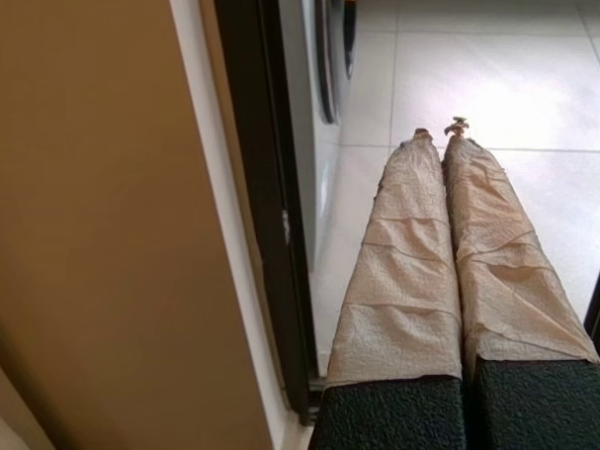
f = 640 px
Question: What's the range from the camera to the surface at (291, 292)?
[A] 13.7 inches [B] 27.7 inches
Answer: B

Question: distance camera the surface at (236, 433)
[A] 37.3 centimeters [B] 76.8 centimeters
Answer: B

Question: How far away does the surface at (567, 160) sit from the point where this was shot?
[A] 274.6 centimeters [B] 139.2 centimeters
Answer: B

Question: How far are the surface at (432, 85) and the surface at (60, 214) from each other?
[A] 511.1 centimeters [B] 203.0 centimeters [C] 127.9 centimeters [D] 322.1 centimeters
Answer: C

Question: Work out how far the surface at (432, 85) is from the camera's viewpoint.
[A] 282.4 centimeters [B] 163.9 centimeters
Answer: B

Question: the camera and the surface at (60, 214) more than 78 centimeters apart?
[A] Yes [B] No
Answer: B

